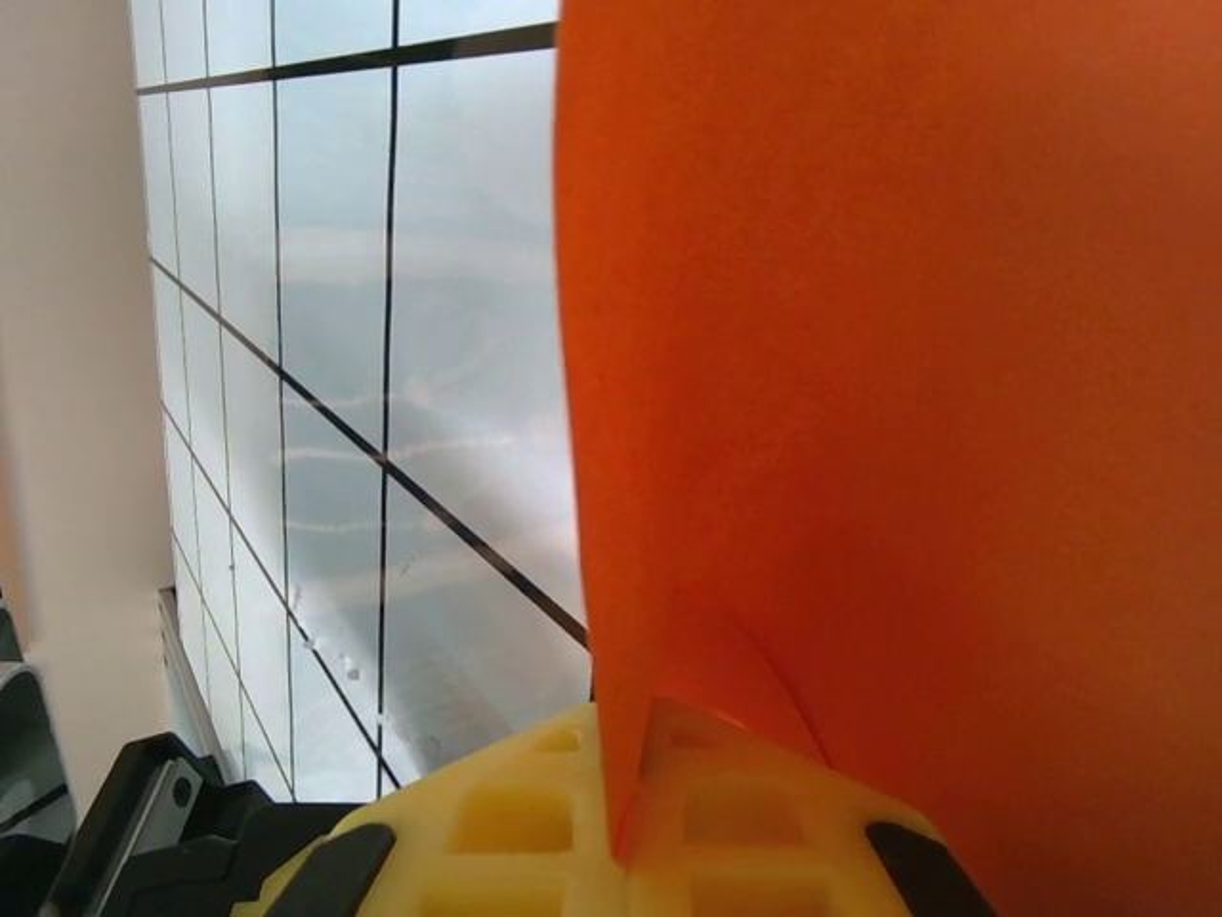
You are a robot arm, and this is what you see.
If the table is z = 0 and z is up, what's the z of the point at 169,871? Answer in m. The point at 169,871 is 0.066 m above the table.
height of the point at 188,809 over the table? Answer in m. Measured up from the table, the point at 188,809 is at 0.059 m.
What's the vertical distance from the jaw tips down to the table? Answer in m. To bring its tips level with the table, the hand must descend 0.023 m.
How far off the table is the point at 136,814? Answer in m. Relative to the table, the height of the point at 136,814 is 0.069 m.
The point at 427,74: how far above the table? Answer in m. Measured up from the table, the point at 427,74 is at 0.000 m.
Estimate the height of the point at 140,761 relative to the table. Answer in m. Relative to the table, the height of the point at 140,761 is 0.066 m.
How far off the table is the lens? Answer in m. The lens's height over the table is 0.077 m.
